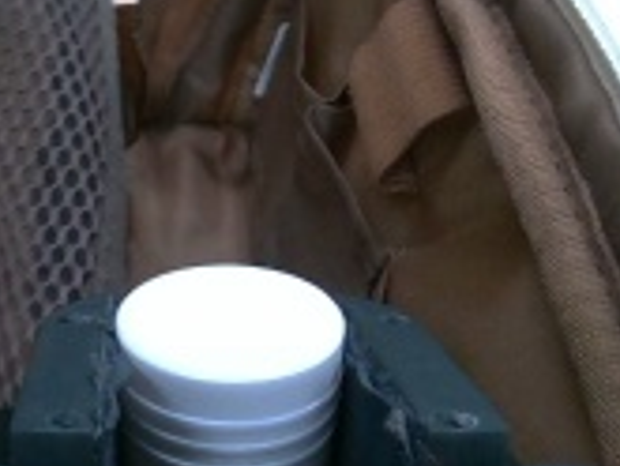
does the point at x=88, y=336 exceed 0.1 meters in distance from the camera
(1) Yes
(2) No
2

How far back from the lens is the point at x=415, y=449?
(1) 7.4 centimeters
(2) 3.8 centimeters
1

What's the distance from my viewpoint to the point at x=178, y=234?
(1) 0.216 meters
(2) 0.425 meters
1

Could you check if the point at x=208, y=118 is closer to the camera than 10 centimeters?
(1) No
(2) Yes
1

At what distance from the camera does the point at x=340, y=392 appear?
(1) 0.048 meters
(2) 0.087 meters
2

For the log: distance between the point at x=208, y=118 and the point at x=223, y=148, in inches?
0.4 inches.

